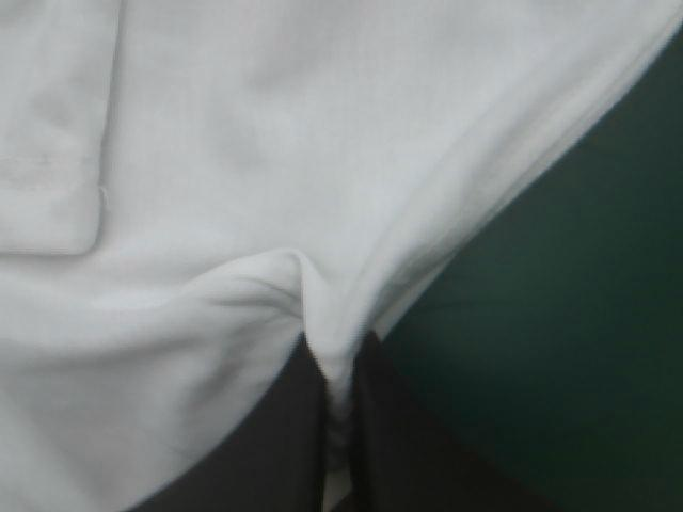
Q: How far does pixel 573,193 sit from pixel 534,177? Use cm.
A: about 0.9 centimeters
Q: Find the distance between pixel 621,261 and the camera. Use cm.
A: about 11.4 centimeters
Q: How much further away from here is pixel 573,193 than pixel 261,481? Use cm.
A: about 5.3 centimeters
